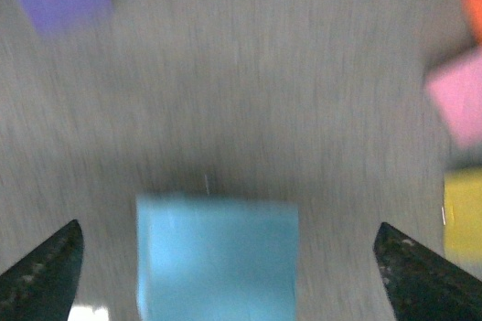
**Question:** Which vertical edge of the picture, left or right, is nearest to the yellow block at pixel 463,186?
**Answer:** right

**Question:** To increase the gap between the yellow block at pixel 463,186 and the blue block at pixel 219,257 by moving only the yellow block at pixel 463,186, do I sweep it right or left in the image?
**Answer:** right

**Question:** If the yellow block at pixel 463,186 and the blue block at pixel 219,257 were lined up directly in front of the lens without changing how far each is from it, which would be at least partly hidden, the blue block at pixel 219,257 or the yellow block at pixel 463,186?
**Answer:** the yellow block

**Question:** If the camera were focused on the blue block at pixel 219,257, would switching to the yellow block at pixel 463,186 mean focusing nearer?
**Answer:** no

